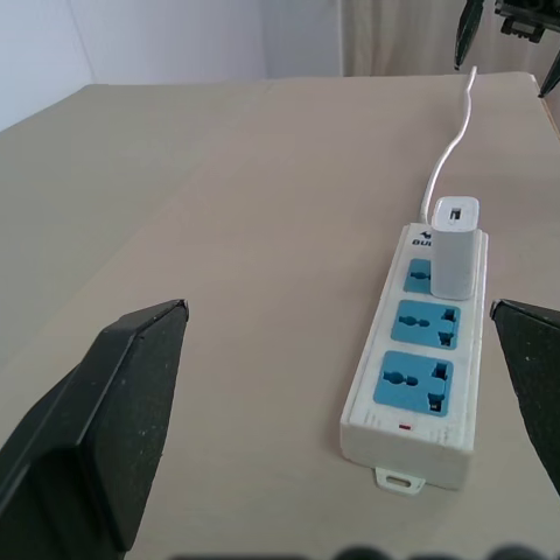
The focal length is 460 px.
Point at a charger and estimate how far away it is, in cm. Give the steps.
Position in the image: (456, 212)
Opposite edges: (450, 299), (456, 196)
Size in the image = sqrt((456 - 450)^2 + (299 - 196)^2) = 103 px
True size ≈ 6.0 cm
Depth = focal length * true size / size in the image = 460 * 6.0 / 103 = 26.8 cm
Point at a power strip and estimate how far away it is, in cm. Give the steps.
Position in the image: (407, 425)
Opposite edges: (363, 353), (479, 365)
Size in the image = sqrt((479 - 363)^2 + (365 - 353)^2) = 117 px
True size ≈ 5.5 cm
Depth = focal length * true size / size in the image = 460 * 5.5 / 117 = 21.6 cm
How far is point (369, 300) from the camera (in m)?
0.322
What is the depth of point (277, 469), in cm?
22.9
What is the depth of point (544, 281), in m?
0.318
